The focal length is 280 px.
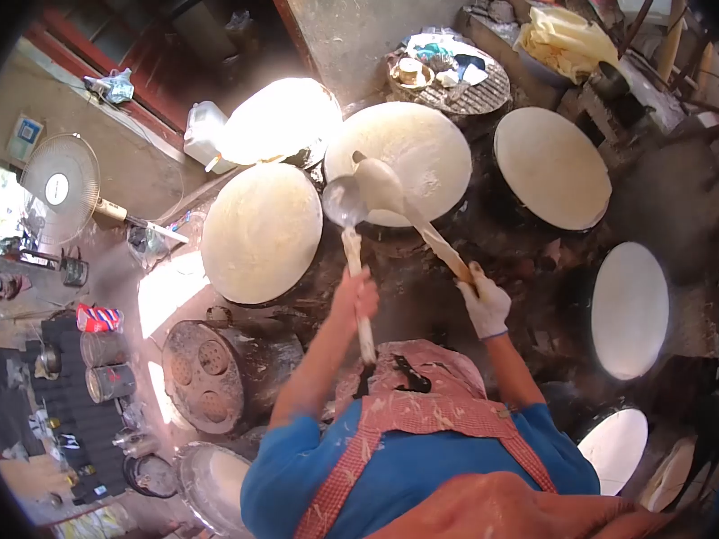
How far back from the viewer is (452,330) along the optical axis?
1.287m

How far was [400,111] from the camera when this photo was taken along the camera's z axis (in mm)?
676

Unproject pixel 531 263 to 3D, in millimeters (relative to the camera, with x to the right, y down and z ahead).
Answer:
(781, -31, 1080)

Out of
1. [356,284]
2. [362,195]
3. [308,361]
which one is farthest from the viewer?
[362,195]

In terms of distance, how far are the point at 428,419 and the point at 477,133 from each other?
3.680ft

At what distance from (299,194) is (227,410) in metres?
0.654

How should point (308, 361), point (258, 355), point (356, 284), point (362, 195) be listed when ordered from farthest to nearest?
point (258, 355)
point (362, 195)
point (356, 284)
point (308, 361)

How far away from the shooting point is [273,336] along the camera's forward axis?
0.967 m

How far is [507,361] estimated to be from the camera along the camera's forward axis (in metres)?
0.434

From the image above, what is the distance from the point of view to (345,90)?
139.3cm

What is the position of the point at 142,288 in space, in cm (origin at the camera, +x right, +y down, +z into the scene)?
(-181.5, 15.2, 177.8)

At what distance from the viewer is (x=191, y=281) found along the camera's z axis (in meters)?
1.670

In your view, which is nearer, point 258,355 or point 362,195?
point 362,195

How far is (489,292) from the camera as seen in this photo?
1.558ft

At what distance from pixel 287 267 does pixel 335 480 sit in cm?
52.8

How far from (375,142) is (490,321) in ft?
1.687

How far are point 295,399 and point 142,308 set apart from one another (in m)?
2.232

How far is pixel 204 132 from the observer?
1.237m

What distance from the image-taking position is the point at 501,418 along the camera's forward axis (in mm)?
282

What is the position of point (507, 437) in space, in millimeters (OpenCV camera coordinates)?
(168, 193, 238)

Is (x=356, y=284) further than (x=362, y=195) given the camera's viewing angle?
No

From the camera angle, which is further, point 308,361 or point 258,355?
point 258,355

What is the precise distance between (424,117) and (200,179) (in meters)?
1.660
